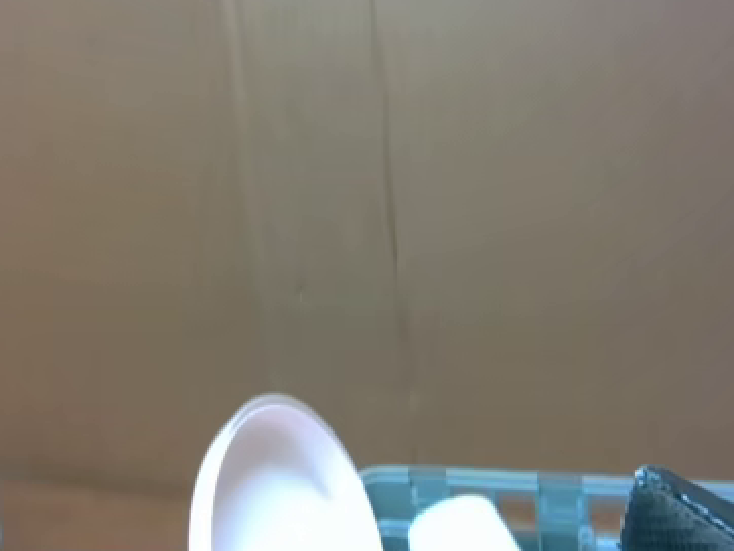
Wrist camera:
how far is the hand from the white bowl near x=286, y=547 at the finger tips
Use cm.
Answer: 32
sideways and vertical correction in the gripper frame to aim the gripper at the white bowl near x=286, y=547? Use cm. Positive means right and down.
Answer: (-1, 25)
